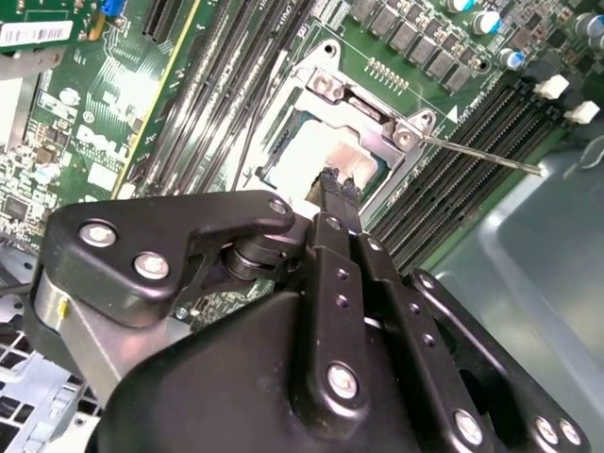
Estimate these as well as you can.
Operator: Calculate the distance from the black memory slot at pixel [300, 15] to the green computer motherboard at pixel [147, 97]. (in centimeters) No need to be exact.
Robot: 8 cm
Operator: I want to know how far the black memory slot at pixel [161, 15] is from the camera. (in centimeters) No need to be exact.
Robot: 15 cm
